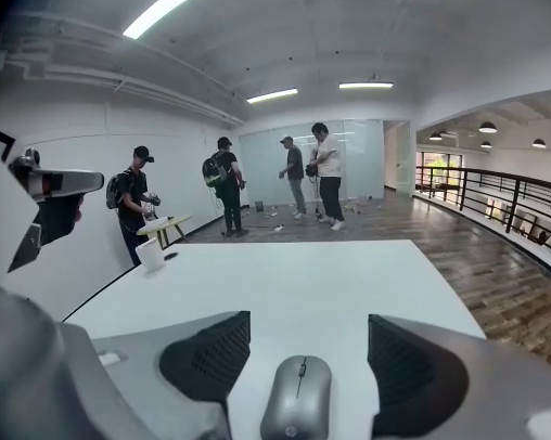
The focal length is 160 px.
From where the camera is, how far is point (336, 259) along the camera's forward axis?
33.4 cm

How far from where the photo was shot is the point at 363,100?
343.1 centimetres

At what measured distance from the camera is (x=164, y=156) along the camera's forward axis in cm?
268.0

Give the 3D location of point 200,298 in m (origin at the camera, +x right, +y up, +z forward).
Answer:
(-0.149, -0.145, 0.286)

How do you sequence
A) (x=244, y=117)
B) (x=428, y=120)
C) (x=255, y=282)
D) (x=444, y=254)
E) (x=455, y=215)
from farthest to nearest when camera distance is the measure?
(x=244, y=117), (x=428, y=120), (x=455, y=215), (x=444, y=254), (x=255, y=282)

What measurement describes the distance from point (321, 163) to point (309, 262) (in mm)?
2114

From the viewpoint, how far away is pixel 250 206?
204.23 inches

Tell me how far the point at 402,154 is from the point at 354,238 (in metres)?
3.946

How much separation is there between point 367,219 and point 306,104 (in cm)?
342.1

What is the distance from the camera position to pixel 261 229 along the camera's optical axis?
2957mm

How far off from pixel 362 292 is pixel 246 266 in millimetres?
258

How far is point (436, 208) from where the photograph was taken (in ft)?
8.178

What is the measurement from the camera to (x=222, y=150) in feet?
8.244

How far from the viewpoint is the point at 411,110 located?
3092 millimetres

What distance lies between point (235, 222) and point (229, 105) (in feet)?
11.233

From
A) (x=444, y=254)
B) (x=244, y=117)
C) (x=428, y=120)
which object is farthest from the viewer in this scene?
(x=244, y=117)

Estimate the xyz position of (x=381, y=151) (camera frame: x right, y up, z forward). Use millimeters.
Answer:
(2677, 1911, 3663)

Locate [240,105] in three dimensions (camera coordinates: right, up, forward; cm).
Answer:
(-109.2, 328.4, 439.2)

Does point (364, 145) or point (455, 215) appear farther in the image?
point (364, 145)

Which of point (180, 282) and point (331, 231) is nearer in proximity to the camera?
point (180, 282)

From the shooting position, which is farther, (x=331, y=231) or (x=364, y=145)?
(x=364, y=145)

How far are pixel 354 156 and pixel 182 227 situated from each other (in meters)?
4.283

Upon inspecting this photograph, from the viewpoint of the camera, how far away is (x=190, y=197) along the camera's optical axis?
10.732 ft
